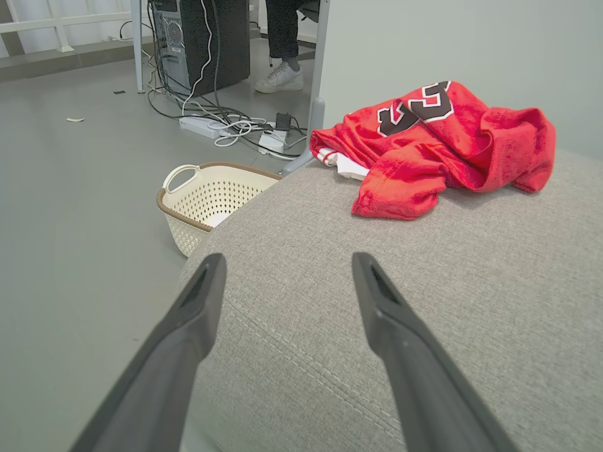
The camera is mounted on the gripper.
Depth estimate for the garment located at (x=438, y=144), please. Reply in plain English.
Approximately 29.9 centimeters.
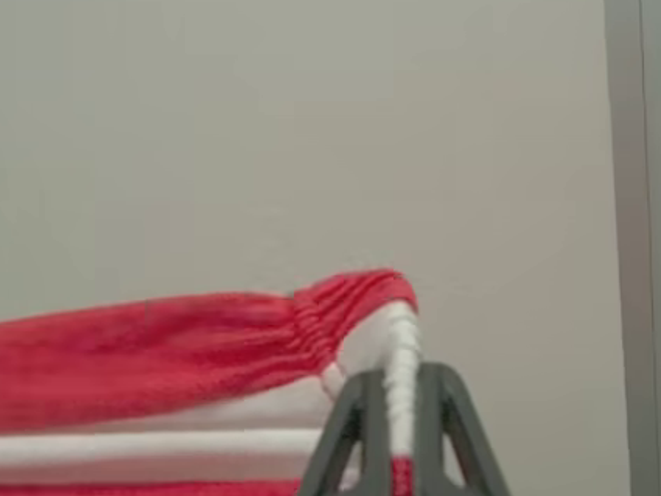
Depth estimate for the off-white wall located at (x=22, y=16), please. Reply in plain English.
Approximately 52.8 centimeters.
